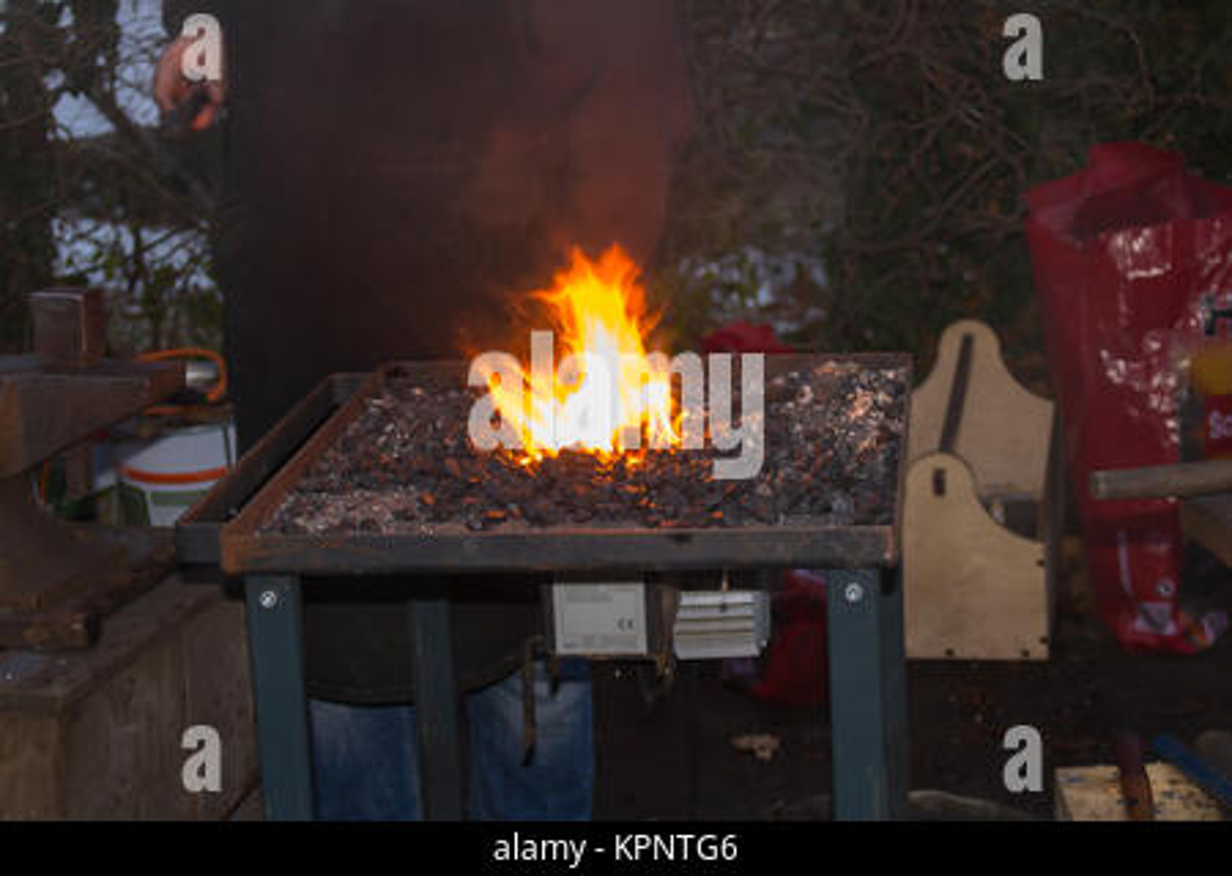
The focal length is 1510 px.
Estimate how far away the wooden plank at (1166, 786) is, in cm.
287.1
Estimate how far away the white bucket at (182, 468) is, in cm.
365.2
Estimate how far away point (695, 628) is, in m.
2.287
